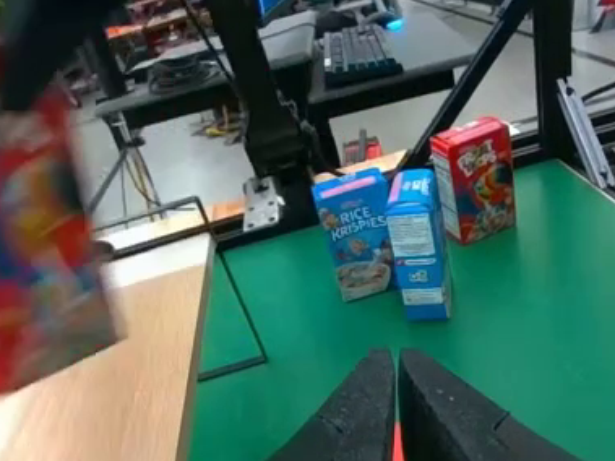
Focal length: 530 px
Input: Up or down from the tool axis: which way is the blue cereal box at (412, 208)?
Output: Down
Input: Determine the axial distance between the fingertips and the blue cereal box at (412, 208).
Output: Around 337 millimetres
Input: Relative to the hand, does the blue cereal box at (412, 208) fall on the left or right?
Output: Right
